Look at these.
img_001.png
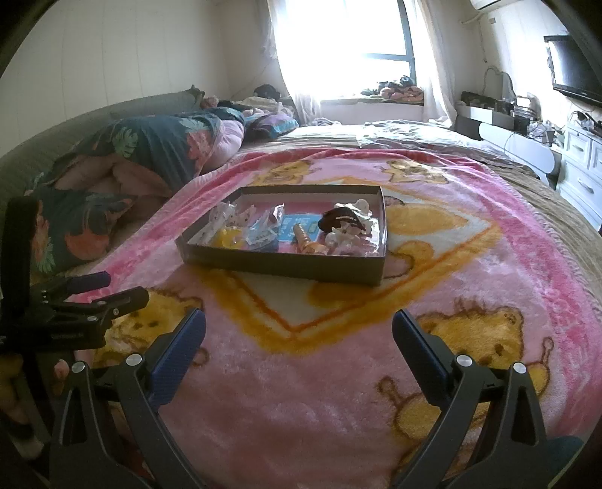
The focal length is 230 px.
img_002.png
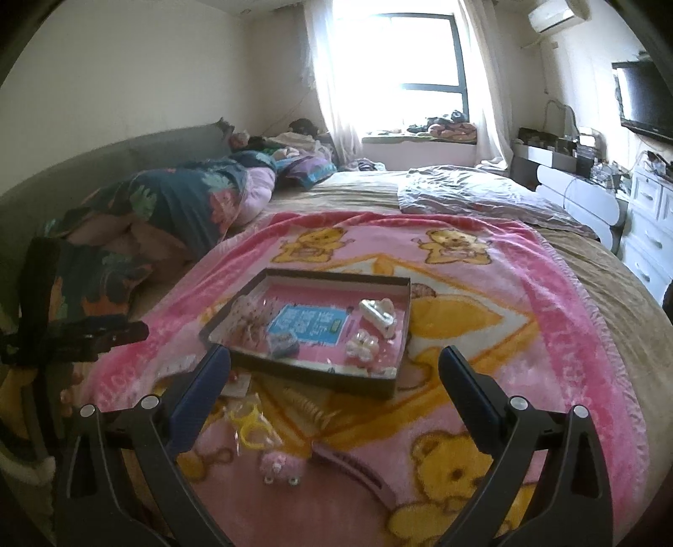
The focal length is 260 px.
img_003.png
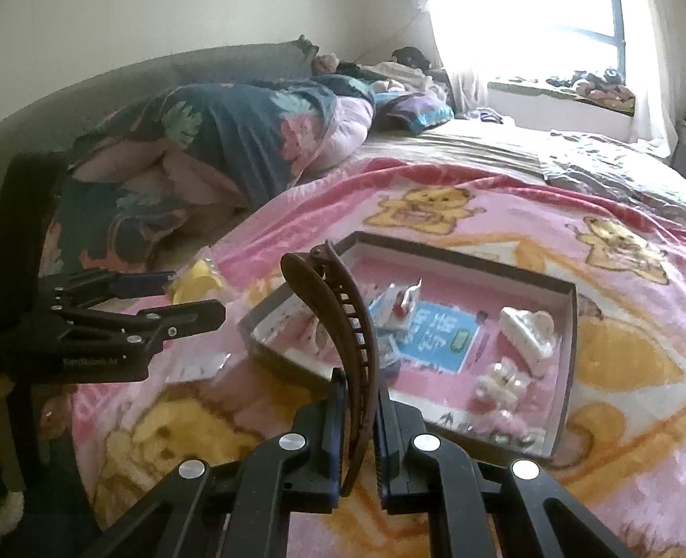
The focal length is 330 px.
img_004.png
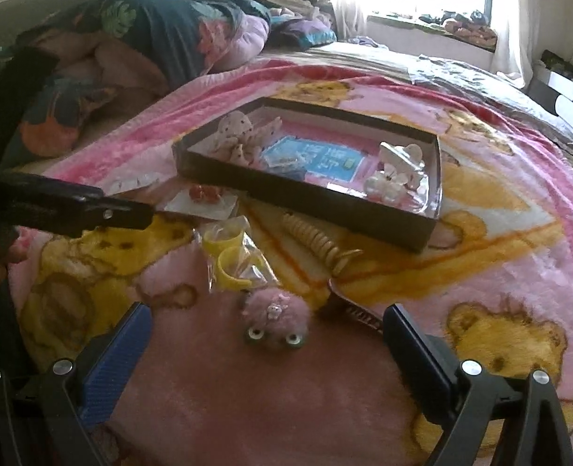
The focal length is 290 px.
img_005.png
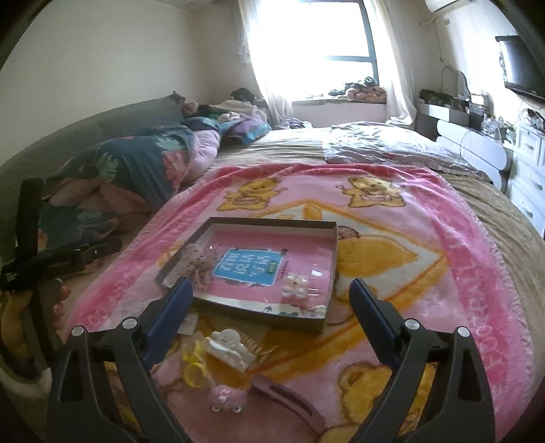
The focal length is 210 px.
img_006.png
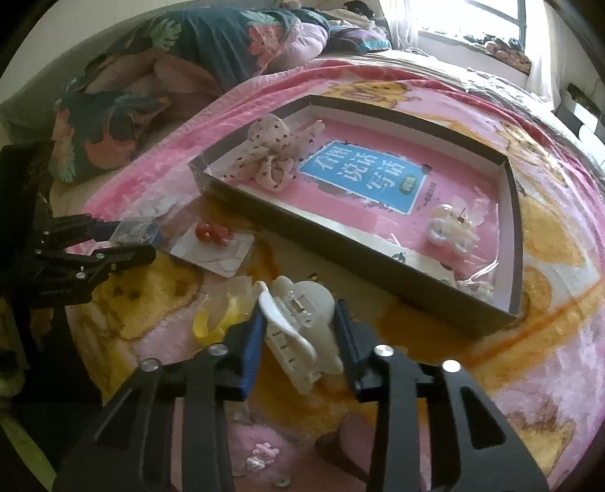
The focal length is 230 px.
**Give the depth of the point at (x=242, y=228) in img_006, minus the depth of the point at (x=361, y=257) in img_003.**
-10.2 inches

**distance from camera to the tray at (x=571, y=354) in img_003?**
9.1 inches

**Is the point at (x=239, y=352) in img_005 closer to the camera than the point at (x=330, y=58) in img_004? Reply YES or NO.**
YES

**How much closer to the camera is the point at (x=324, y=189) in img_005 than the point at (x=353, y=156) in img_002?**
78.6 inches

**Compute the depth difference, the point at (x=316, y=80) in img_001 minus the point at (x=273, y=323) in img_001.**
82.2 inches

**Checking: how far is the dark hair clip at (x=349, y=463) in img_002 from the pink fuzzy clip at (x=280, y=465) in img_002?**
2.6 inches

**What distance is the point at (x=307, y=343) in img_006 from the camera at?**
4.1 inches

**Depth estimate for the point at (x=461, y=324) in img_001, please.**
7.1 inches

